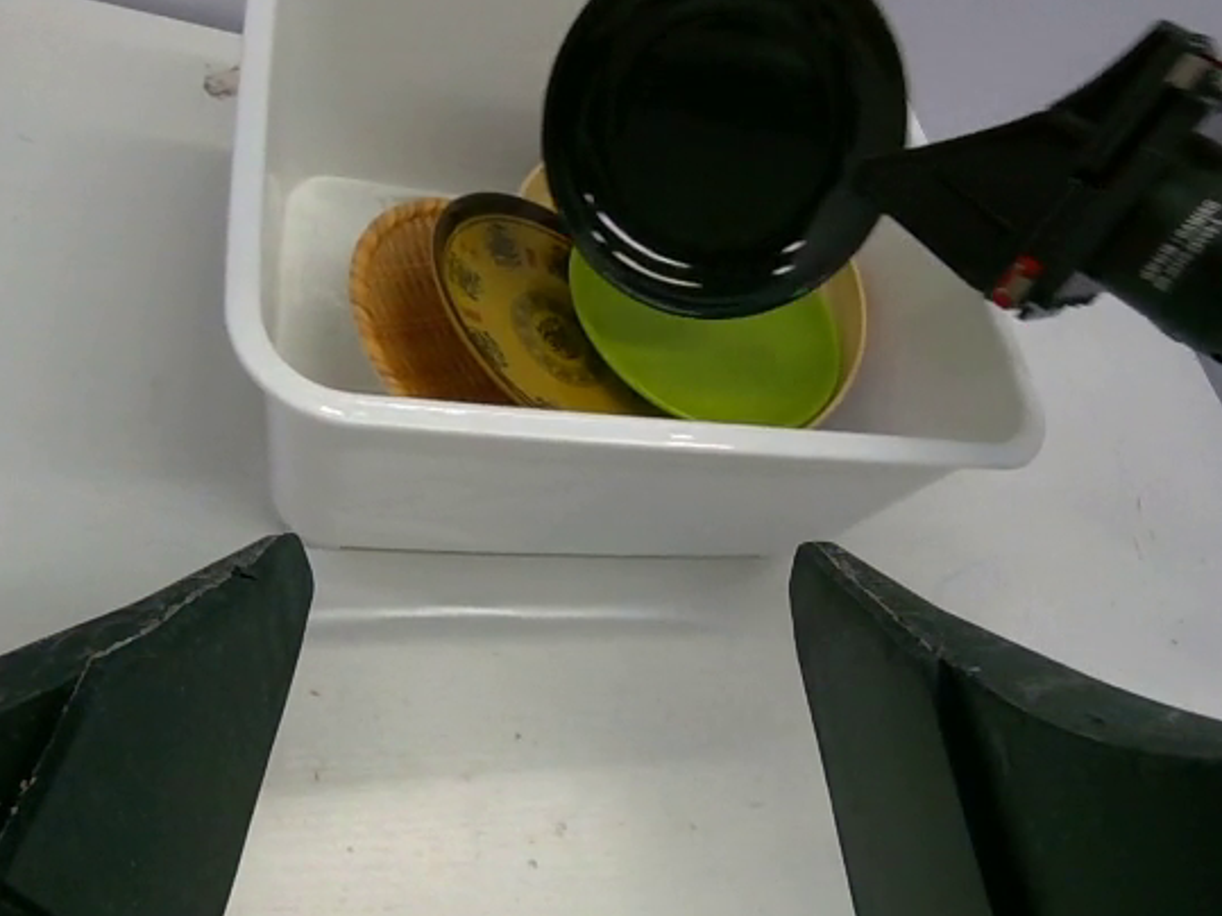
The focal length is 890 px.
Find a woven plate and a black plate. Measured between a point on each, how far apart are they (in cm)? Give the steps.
Woven plate: at (420, 359), depth ≈ 38.9 cm
Black plate: at (726, 78), depth ≈ 35.9 cm
Difference in the image plane ≈ 17.0 cm
Depth difference = 38.9 − 35.9 = 3.0 cm
Total distance = √(difference in the image plane² + depth difference²) = √(17.0² + 3.0²) = 17.3 cm
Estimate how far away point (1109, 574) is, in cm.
60.9
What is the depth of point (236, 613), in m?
0.121
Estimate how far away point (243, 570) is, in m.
0.125
